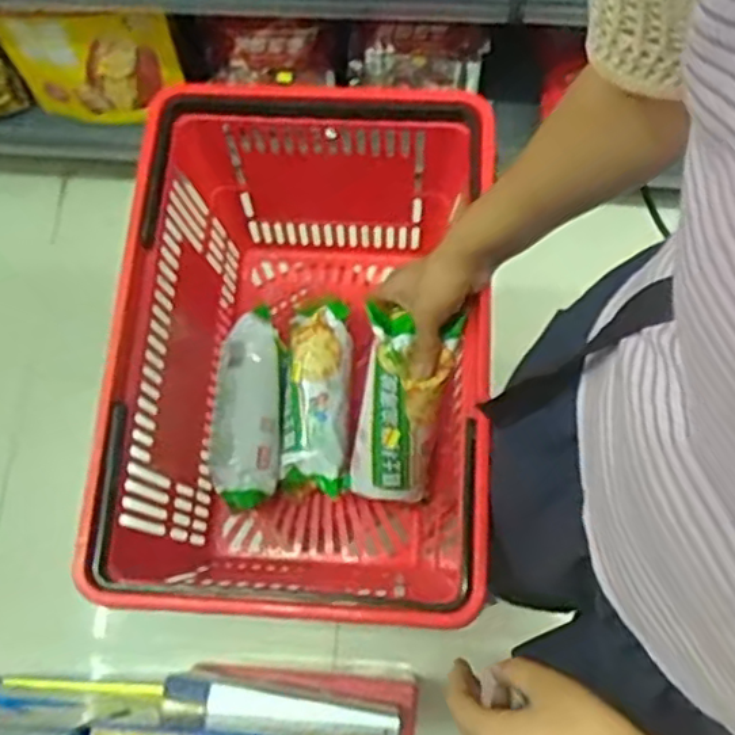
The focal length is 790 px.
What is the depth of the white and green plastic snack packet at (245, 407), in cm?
82.0
